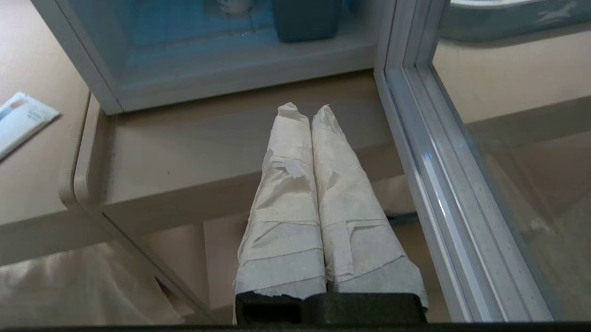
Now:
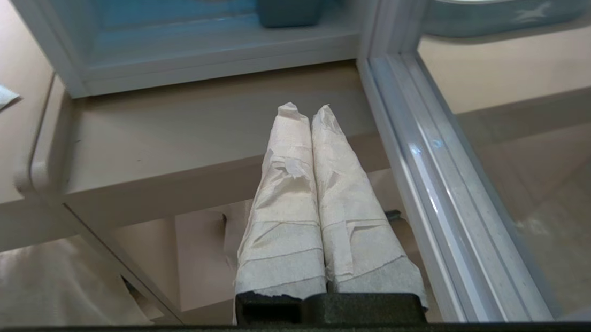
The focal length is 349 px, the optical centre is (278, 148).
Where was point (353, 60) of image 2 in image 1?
[371, 70]
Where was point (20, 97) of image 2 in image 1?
[60, 114]
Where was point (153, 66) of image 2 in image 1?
[179, 84]
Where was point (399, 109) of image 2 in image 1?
[413, 121]
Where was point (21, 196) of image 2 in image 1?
[65, 207]
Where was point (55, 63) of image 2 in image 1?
[90, 82]
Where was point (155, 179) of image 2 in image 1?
[183, 190]
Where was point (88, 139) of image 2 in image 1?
[122, 153]
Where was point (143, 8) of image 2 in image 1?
[169, 27]
